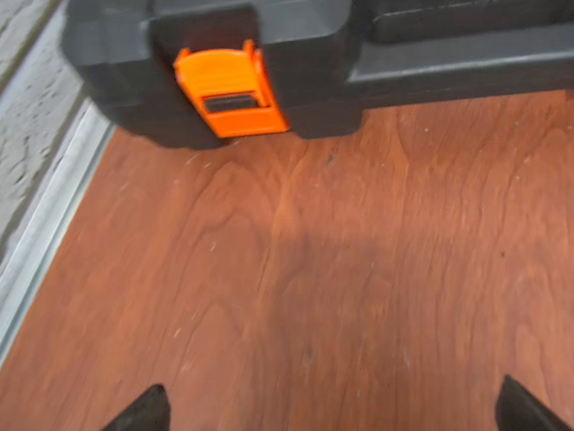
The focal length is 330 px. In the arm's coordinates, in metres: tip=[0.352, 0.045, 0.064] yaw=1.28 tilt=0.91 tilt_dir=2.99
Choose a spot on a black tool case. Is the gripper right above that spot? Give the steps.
Black tool case: pixel (433, 1)
Spot straight below the gripper: (355, 383)
Error right in the image ≈ 0.049 m
Error up in the image ≈ 0.161 m
Image right, in the arm's axes = (cos(yaw), sin(yaw)) = (cos(1.28), sin(1.28)) = (0.287, 0.958)
Image up, in the arm's axes = (-sin(yaw), cos(yaw)) = (-0.958, 0.287)
Move = error right × image right + error up × image up = 0.049 × (0.287, 0.958) + 0.161 × (-0.958, 0.287) = (-0.140, 0.093) m
New position = tip + move = (0.352, 0.045) + (-0.140, 0.093) = (0.212, 0.138) m
Length of the move = √((-0.140)² + 0.093²) = 0.168 m
Lined up (within 0.02 m)? 0.168 ≥ 0.02, so no
